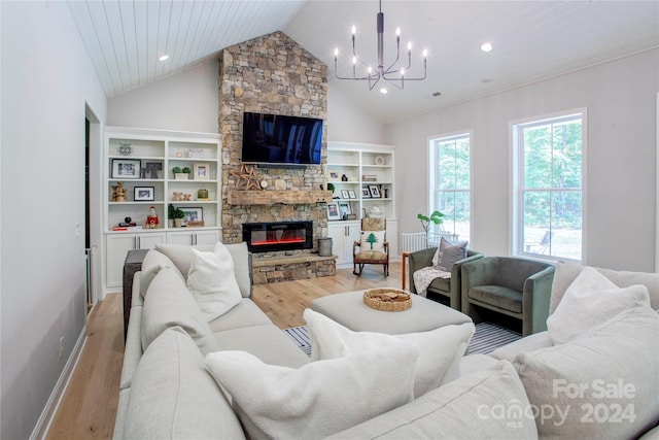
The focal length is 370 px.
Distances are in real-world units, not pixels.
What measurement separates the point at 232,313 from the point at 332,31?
4.50m

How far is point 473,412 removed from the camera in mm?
764

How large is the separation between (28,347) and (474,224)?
17.7 ft

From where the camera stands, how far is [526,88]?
491 centimetres

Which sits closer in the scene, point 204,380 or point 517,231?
point 204,380

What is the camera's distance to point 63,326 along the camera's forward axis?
2682mm

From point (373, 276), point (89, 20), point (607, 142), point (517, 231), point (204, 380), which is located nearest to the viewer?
point (204, 380)

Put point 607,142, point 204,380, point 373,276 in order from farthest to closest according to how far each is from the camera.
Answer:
point 373,276
point 607,142
point 204,380

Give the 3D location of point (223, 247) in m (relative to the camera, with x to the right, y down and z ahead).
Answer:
(-0.84, 0.22, 2.99)

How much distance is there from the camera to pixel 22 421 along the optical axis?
1834 mm

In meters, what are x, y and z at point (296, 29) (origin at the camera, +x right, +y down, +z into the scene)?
(-0.52, -2.98, 5.84)

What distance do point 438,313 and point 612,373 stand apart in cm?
182

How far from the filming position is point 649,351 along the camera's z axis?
3.50ft

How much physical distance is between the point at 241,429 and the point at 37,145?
216 cm

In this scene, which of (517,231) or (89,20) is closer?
(89,20)

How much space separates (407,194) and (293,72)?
2993 mm

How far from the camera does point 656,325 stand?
1.19 metres

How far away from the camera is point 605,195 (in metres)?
4.10

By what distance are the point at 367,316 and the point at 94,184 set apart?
392cm

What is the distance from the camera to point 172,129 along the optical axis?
5.74 meters

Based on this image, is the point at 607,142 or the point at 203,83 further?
the point at 203,83

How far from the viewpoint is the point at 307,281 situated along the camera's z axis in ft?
19.1

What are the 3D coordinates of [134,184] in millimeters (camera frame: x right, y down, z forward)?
(-2888, -518, 5531)
